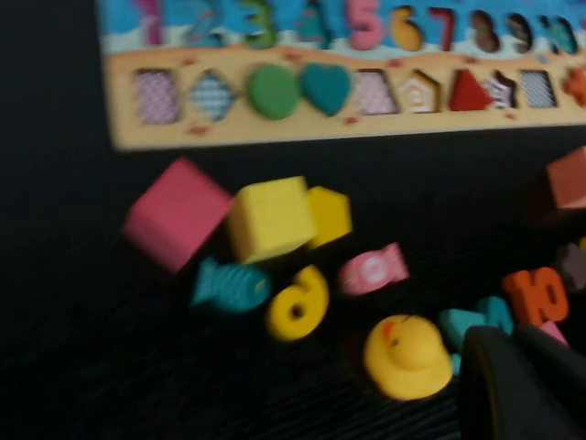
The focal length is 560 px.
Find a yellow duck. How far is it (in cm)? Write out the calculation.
Pixel: (405, 356)
Edges: (387, 317), (423, 397)
Size in the image = sqrt((423 - 387)^2 + (397 - 317)^2) = 88 px
Real size ≈ 4.7 cm
Distance from the camera = focal length * real size / size in the image = 560 * 4.7 / 88 = 29.9 cm
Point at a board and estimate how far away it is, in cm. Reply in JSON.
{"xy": [276, 131], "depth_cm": 37.4}
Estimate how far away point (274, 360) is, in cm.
32.2
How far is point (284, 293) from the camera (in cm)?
32.0
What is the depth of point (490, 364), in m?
0.096
